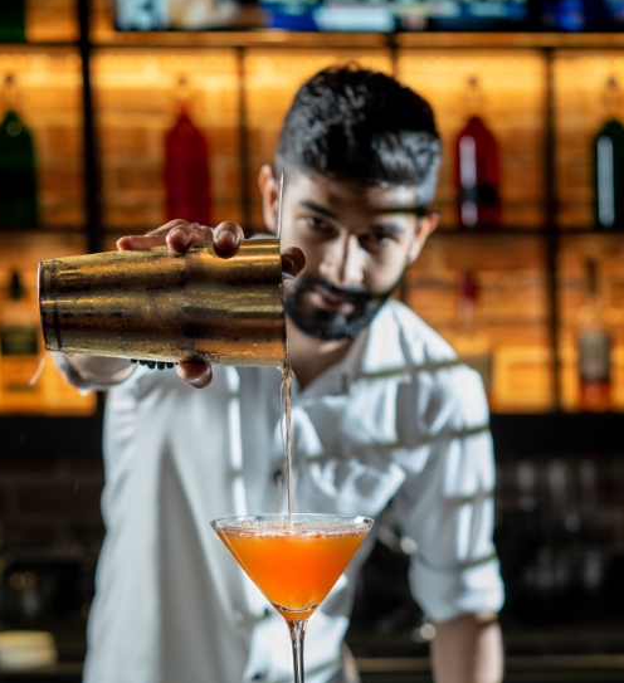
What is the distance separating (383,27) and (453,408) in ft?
4.50

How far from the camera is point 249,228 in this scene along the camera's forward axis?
123 inches

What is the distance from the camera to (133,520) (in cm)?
188

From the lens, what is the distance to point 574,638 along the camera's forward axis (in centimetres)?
278

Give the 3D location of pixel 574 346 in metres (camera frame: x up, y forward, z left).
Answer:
(-0.01, 3.28, -0.68)

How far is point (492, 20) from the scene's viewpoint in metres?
3.12

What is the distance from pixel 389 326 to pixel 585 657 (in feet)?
3.45

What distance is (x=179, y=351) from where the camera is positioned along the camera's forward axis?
3.70 ft

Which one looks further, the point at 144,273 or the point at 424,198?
the point at 424,198

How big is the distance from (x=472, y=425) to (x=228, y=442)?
0.41 meters

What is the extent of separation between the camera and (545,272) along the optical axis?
3227 millimetres

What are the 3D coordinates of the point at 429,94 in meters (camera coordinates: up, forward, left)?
(0.63, 3.26, -0.30)

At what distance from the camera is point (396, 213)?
1922 millimetres

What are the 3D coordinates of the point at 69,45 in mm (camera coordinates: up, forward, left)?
(724, 3135, 593)

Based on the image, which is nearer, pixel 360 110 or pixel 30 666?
pixel 360 110

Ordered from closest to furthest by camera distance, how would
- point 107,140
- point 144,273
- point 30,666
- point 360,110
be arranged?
point 144,273 < point 360,110 < point 30,666 < point 107,140

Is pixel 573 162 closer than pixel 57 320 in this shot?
No

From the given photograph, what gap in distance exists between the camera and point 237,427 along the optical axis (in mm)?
1899

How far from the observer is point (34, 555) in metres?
3.37

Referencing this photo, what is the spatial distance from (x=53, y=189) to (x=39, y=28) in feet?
1.35

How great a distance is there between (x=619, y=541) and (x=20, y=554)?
1.62 metres

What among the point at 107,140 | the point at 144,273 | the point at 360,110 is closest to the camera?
the point at 144,273

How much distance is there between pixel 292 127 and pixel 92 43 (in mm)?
1393
